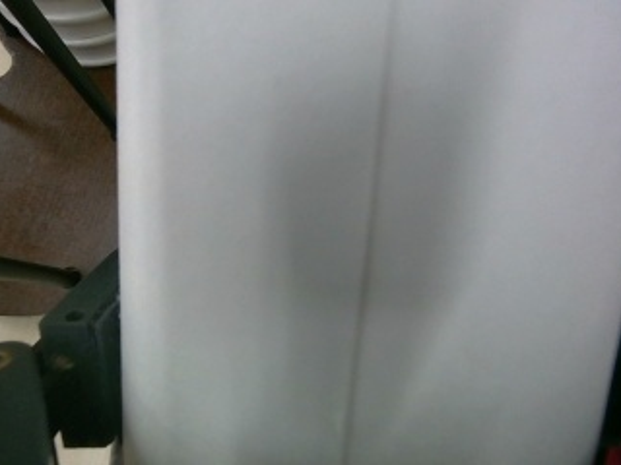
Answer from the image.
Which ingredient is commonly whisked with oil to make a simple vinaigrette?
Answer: Vinegar
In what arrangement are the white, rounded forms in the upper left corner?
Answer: Layered, as in a stack
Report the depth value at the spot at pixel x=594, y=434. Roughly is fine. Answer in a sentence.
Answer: In this image, the depth of the spot at pixel x=594, y=434 is roughly 0.07 m.
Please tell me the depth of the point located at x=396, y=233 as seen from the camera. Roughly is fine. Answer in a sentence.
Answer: The point located at x=396, y=233 appears at a camera distance of 0.06 m.
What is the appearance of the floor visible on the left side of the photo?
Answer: The floor is a dark, brownish surface.
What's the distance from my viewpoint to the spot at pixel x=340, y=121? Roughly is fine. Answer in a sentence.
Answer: Seen from the camera, the spot at pixel x=340, y=121 lies at a depth of 0.05 m.
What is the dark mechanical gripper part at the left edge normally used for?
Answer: It is normally used for grasping and holding objects.
